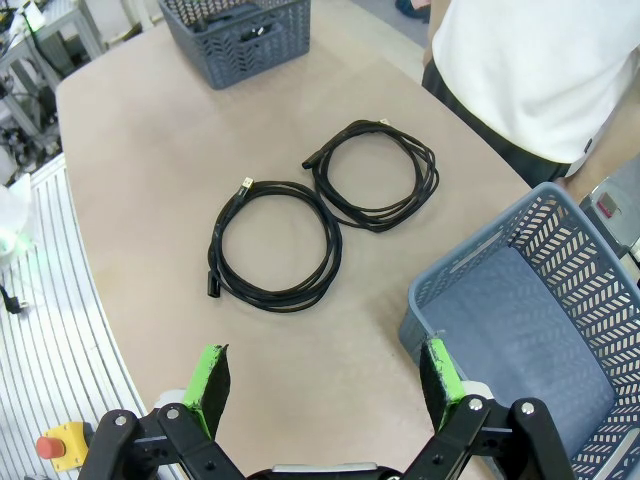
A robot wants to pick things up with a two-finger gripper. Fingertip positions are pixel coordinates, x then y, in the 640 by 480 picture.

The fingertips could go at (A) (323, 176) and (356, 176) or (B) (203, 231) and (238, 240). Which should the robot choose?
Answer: B

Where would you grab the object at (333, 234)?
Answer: [[205, 221], [247, 227]]

